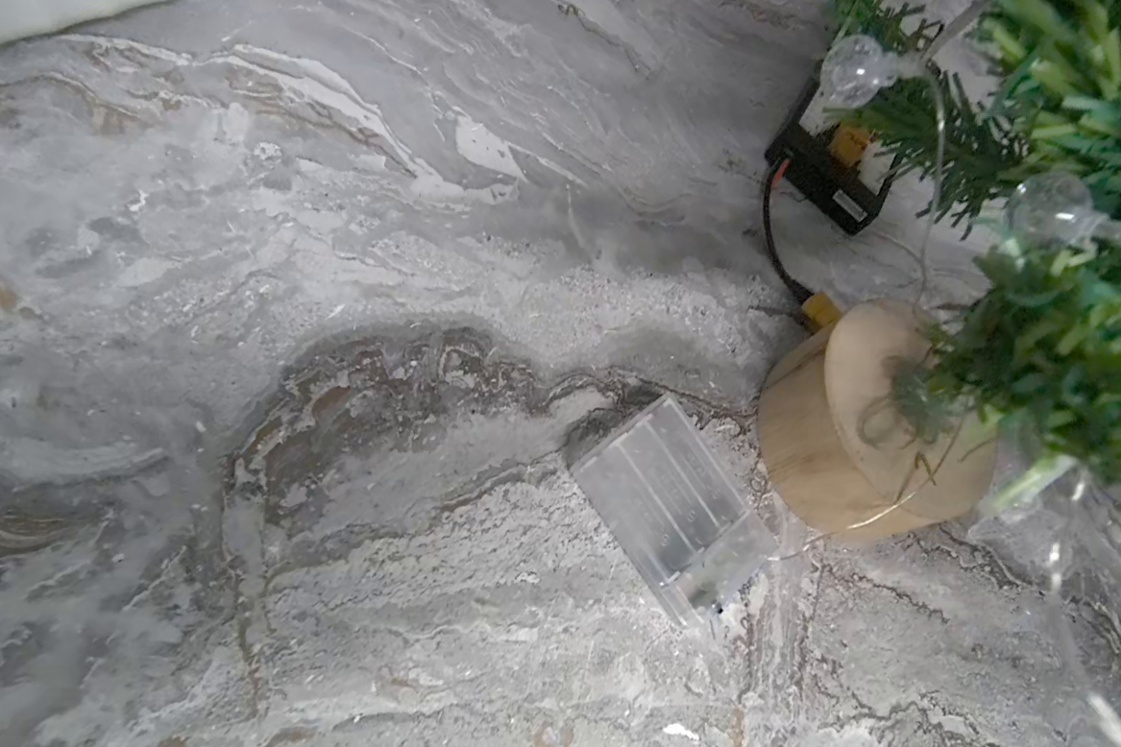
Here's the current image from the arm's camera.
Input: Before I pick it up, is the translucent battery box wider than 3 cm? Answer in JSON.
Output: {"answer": true}
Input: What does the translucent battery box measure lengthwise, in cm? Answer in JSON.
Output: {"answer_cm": 7.6}
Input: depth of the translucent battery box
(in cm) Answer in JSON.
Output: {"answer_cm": 25.4}
